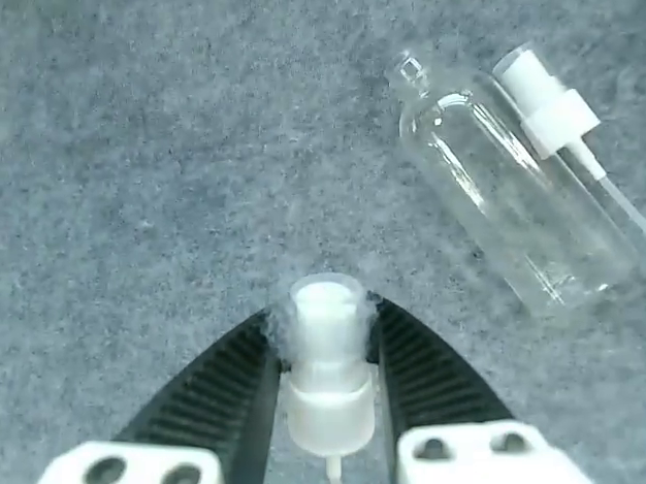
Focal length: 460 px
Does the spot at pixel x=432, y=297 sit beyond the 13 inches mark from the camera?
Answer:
no
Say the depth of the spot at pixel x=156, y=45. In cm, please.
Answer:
Somewhere near 23.2 centimetres.
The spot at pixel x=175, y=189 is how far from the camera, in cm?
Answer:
Its depth is about 23.5 centimetres.
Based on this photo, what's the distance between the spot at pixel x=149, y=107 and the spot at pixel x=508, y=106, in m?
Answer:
My estimate is 0.170 metres.
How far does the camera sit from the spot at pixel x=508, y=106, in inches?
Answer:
Roughly 7.6 inches.
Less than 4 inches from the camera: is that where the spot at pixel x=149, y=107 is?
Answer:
no
